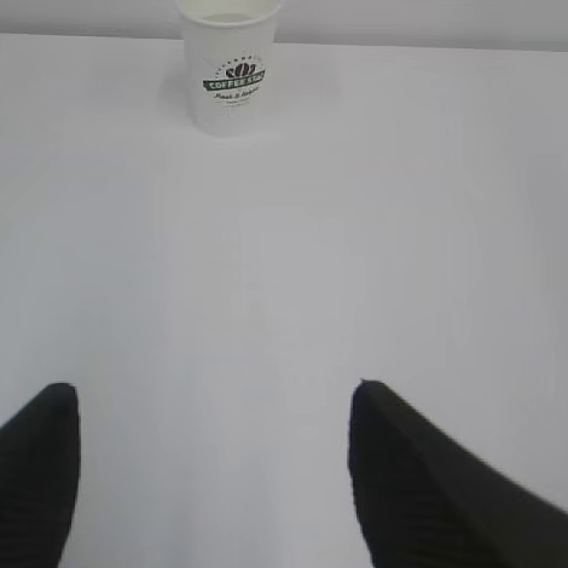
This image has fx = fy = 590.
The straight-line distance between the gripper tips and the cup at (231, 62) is 402 millimeters.
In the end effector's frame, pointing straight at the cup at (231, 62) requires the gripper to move up.
